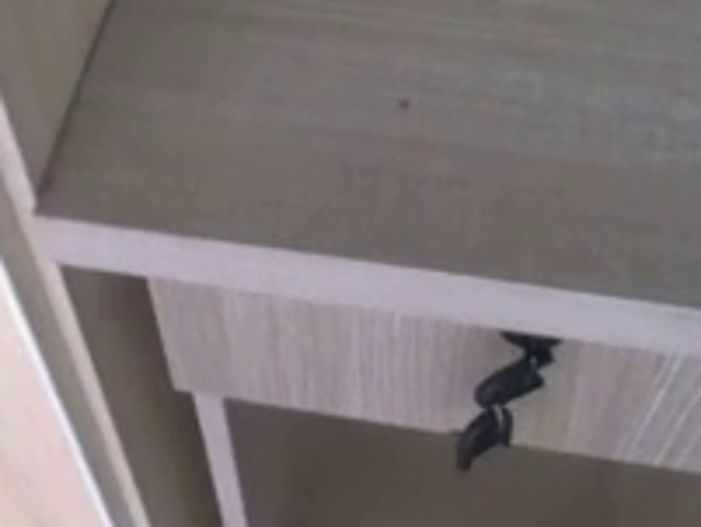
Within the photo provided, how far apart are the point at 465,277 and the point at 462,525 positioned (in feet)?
1.899

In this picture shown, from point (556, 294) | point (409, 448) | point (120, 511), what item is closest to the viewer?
point (556, 294)

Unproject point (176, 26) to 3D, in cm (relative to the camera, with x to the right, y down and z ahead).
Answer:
(-6.4, -8.4, 41.1)

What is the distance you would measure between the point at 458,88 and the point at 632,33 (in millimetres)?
69

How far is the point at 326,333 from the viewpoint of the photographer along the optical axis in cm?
42.3

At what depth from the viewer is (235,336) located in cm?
43.7

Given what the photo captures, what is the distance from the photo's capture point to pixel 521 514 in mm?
904

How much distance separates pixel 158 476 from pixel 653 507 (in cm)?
34.0

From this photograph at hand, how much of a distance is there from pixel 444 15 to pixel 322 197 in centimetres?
9.3

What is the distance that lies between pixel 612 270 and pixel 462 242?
0.047 metres

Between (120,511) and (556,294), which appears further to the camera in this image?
(120,511)

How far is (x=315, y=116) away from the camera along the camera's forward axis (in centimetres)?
39.1

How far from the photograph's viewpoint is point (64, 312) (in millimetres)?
408

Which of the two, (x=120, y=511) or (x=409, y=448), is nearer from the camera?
(x=120, y=511)

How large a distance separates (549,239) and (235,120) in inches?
4.40

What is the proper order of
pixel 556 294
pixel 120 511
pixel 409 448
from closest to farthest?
pixel 556 294
pixel 120 511
pixel 409 448

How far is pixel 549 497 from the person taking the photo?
0.911 m

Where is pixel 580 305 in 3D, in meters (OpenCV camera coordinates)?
(0.070, 0.014, 0.360)

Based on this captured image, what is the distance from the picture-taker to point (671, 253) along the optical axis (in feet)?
1.199

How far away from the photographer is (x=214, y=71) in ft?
1.312

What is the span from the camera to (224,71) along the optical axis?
400mm

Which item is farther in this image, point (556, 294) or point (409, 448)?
point (409, 448)

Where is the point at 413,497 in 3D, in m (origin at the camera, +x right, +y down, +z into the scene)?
(0.047, 0.188, 0.908)
